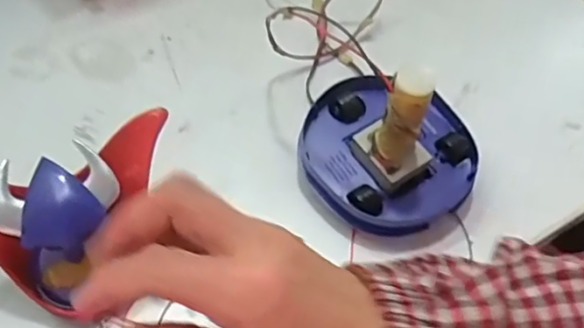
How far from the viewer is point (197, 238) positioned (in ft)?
0.772

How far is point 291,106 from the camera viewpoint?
1.382 feet

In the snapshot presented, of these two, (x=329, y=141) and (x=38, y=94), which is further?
(x=38, y=94)

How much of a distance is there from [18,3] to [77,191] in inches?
9.87

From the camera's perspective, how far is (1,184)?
0.301 meters

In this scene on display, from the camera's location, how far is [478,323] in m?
0.242

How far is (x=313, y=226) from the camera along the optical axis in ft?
1.227

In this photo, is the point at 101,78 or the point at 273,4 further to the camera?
the point at 273,4

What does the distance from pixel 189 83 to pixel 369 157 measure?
15.5 centimetres

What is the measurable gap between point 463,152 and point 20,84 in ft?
1.038

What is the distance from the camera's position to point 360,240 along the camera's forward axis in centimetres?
36.0

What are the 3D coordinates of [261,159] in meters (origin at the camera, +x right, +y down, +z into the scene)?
(-0.021, -0.003, 0.400)

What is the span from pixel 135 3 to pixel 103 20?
3.1cm

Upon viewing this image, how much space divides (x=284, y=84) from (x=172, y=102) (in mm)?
82

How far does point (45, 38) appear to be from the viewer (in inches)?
18.05

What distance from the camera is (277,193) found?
386mm

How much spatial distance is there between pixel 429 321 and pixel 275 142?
195 mm

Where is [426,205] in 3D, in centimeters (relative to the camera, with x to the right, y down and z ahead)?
(8.2, 2.5, 35.7)

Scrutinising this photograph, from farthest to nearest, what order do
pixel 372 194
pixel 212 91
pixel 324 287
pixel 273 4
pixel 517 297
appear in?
pixel 273 4
pixel 212 91
pixel 372 194
pixel 517 297
pixel 324 287

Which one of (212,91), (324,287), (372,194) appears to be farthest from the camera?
(212,91)

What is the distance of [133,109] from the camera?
1.388ft

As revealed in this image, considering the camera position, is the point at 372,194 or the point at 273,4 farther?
the point at 273,4

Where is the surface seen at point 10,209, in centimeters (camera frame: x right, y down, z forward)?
(-14.2, 2.3, 30.0)
